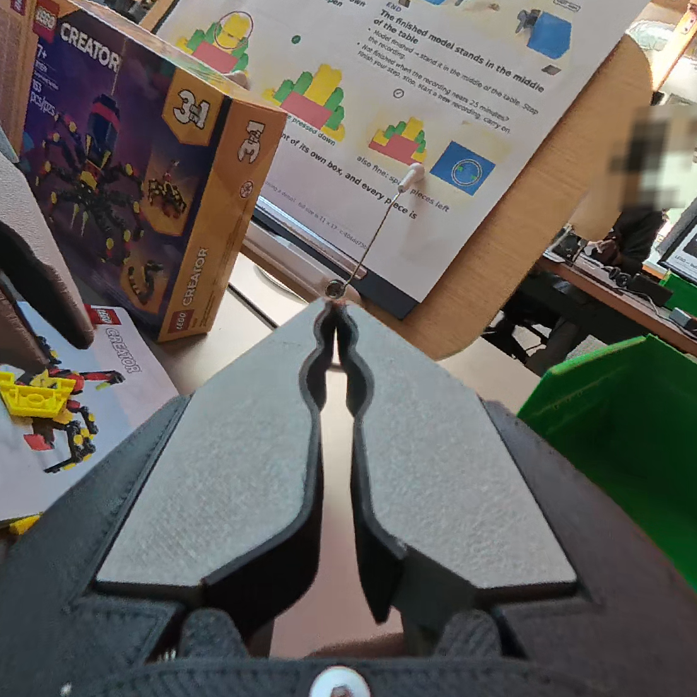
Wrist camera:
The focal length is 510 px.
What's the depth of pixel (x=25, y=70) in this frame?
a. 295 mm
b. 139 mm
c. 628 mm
a.
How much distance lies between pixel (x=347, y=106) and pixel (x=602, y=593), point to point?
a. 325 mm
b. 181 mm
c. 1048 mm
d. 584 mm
a.
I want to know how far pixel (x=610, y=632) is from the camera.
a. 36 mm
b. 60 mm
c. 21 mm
b.
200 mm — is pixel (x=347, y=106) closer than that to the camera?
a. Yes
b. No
b.
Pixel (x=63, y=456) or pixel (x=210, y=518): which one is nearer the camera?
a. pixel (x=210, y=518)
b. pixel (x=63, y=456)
a.
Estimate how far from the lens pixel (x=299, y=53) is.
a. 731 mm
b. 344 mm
b.
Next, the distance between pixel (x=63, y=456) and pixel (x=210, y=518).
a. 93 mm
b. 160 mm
b.
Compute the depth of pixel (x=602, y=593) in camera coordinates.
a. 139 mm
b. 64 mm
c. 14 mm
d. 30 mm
b.
